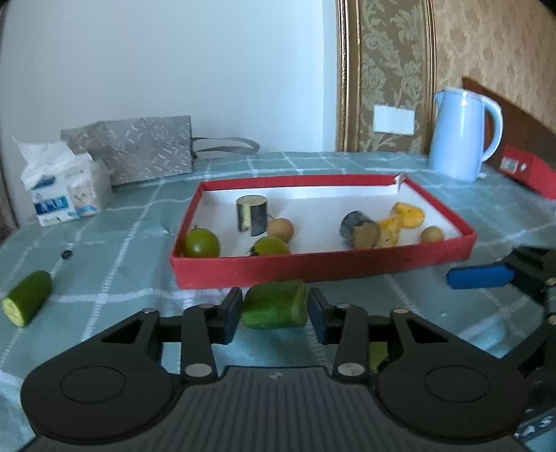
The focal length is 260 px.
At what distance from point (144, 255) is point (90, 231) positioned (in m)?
0.129

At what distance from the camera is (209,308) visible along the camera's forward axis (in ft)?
0.340

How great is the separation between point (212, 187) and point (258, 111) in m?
0.501

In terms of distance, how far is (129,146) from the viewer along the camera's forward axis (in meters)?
0.434

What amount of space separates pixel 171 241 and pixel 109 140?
31.0cm

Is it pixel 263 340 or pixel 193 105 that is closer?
pixel 263 340

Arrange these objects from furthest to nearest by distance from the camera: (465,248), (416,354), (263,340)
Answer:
(465,248)
(263,340)
(416,354)

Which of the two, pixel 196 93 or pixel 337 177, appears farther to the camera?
pixel 196 93

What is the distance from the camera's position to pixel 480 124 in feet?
1.565

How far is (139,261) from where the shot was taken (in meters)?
0.245

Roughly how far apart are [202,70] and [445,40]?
97.2 cm

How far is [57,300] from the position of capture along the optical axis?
0.183 meters

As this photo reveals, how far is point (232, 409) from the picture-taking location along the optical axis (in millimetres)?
45

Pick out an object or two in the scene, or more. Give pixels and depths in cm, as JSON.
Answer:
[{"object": "tissue box", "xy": [62, 194], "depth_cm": 30.7}, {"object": "short green cucumber chunk", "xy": [276, 304], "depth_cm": 14.1}, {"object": "grey patterned bag", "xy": [139, 148], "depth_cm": 44.2}, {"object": "small brown round fruit", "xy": [281, 229], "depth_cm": 26.3}, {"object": "pale blue kettle", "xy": [458, 134], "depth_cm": 50.4}, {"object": "white floor", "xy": [316, 223], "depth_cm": 31.5}]

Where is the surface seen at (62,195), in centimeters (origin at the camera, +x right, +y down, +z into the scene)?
(-34.1, -5.8, 30.8)

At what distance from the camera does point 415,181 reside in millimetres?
488

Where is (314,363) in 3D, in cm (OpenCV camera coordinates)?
(2.5, 8.5, 15.1)

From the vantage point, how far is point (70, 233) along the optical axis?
293 mm
